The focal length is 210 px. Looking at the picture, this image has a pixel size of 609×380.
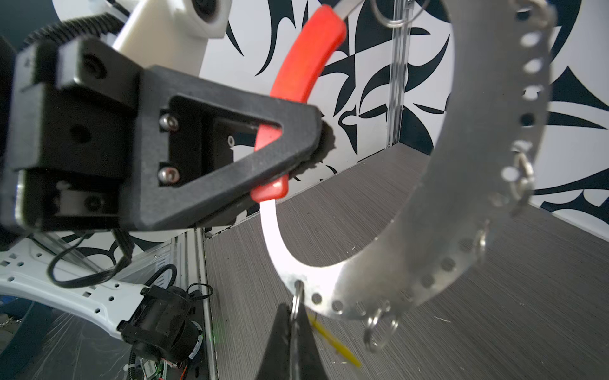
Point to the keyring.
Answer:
(477, 148)

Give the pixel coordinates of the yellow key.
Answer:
(332, 342)

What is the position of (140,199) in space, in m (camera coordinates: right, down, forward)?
(-0.062, 0.003, 0.088)

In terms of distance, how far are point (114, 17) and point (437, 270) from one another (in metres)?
0.202

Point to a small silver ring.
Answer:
(297,296)

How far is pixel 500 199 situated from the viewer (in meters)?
0.065

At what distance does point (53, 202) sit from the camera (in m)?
0.076

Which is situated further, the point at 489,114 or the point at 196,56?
the point at 196,56

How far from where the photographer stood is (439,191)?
2.81 inches

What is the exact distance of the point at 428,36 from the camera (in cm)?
55.7

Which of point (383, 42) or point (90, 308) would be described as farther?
point (383, 42)

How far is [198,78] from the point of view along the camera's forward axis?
92 millimetres

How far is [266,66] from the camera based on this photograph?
0.522 metres

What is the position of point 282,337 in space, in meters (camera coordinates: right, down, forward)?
(-0.003, 0.046, 0.072)

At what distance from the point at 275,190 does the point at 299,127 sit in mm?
27

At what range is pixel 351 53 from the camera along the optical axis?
1.938ft

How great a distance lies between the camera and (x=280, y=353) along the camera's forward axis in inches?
2.57

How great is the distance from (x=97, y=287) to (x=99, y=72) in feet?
1.206

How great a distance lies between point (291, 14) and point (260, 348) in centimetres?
65.6

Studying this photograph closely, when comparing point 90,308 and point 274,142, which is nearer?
point 274,142
